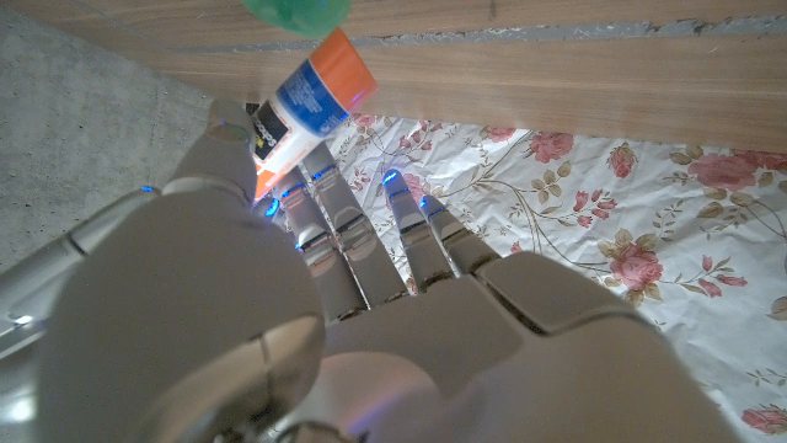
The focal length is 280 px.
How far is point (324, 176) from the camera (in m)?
0.14
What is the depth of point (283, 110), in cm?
11.1
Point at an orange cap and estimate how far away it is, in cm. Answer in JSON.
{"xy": [337, 62], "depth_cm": 10.5}
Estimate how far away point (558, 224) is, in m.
0.44
